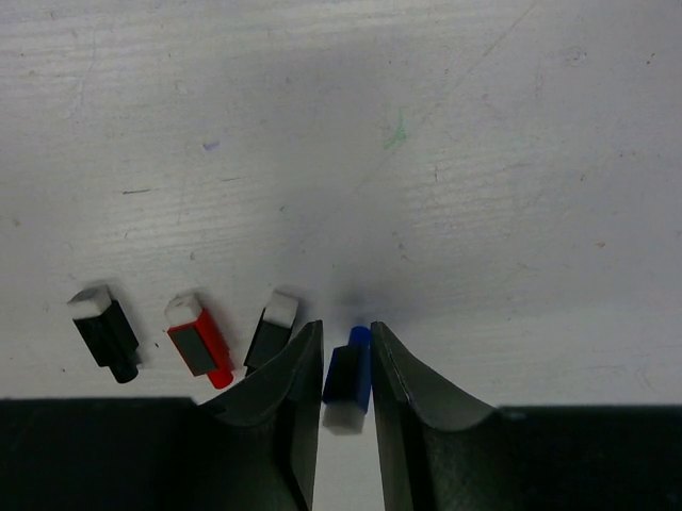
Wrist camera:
Of the two, the spot at [82, 284] and the spot at [311, 71], the farther is the spot at [82, 284].
The range from the camera to the blue cap at [360, 335] is 16.1 centimetres.
The camera is separated from the spot at [494, 291] by 16.1 centimetres.
